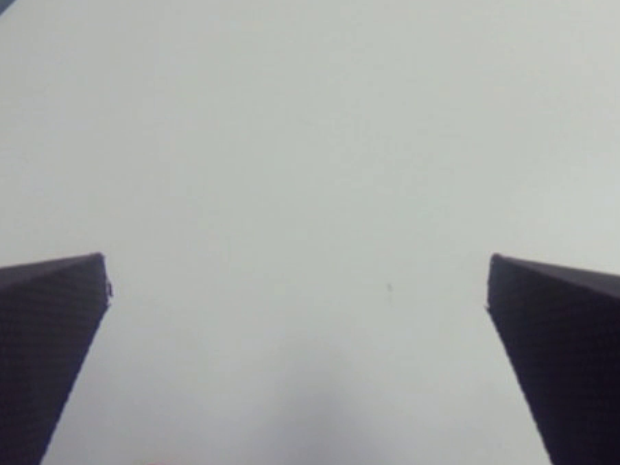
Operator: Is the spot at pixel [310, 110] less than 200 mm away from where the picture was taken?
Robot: no
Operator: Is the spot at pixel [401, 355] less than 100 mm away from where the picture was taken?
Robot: no
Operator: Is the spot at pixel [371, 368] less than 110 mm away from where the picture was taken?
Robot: no
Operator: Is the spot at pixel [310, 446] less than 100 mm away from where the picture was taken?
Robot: no
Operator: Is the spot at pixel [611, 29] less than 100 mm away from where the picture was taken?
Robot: no
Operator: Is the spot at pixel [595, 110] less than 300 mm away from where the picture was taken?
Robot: yes
